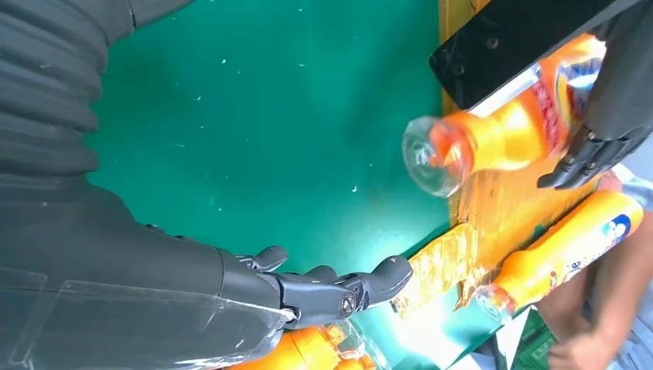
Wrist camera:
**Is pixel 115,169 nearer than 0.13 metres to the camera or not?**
No

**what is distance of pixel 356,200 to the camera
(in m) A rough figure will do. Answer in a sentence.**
Pixel 356,200 sits 0.30 metres from the camera.

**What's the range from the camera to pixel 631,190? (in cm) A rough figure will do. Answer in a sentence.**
Looking through the camera, pixel 631,190 is about 51 centimetres away.

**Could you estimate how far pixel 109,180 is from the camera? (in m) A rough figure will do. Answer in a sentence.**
The depth of pixel 109,180 is 0.19 metres.

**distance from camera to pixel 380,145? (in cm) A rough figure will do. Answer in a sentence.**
Seen from the camera, pixel 380,145 lies at a depth of 28 centimetres.

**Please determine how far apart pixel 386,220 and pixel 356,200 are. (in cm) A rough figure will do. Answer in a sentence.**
The 3D distance between pixel 386,220 and pixel 356,200 comes to 5 centimetres.

